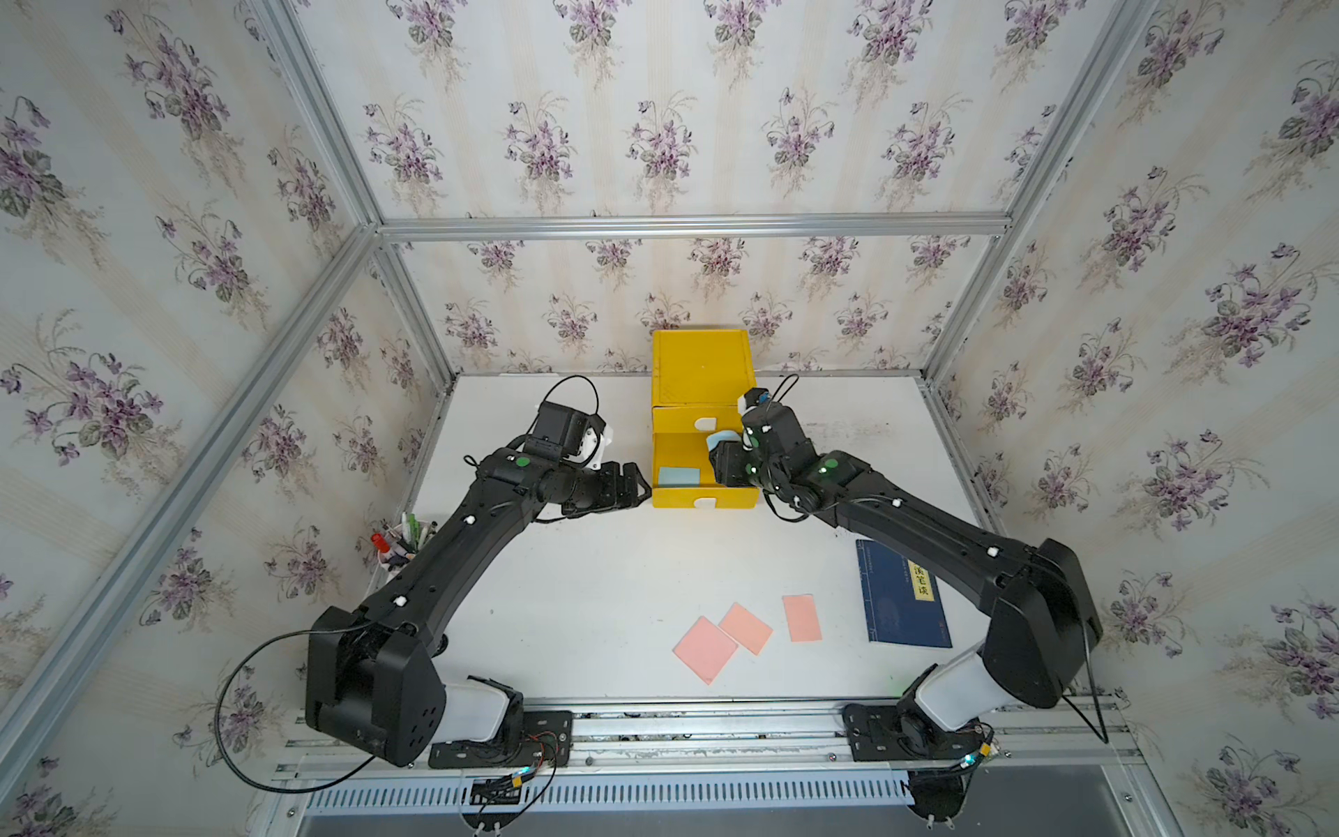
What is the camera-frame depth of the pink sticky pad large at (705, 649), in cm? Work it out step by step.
Actual size ≈ 8.1 cm
Edge pixels: (687, 667), (723, 631)
Size in pixels = √((723 - 687)² + (667 - 631)²) = 51 px
Focal length ≈ 510 px
Distance = focal length × actual size / size in pixels = 510 × 8.1 / 51 = 81.0 cm
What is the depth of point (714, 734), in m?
0.765
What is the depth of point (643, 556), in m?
0.934
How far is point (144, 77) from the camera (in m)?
0.557
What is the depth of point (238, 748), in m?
0.672
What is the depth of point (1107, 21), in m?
0.750
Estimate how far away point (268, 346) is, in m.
0.721
